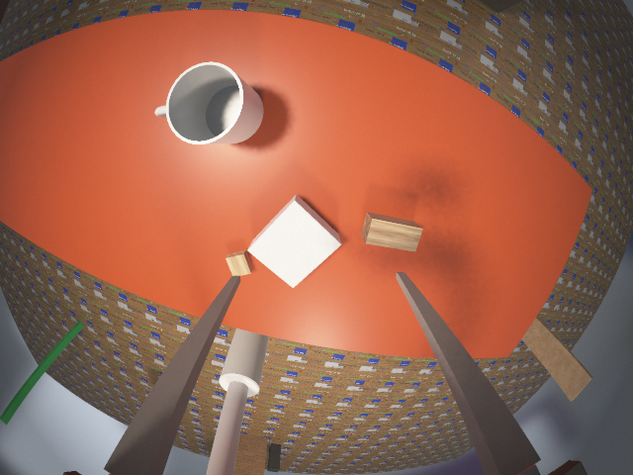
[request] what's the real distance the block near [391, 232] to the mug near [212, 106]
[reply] approximately 29.0 cm
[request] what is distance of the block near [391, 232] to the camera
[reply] approximately 31.6 cm
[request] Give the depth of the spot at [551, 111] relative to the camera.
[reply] approximately 103.0 cm
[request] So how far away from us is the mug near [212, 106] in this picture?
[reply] approximately 27.7 cm
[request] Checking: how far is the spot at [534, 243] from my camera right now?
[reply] approximately 36.7 cm
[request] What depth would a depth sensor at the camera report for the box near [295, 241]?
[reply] approximately 31.1 cm
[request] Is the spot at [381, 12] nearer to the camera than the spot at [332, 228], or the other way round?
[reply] the spot at [332, 228]
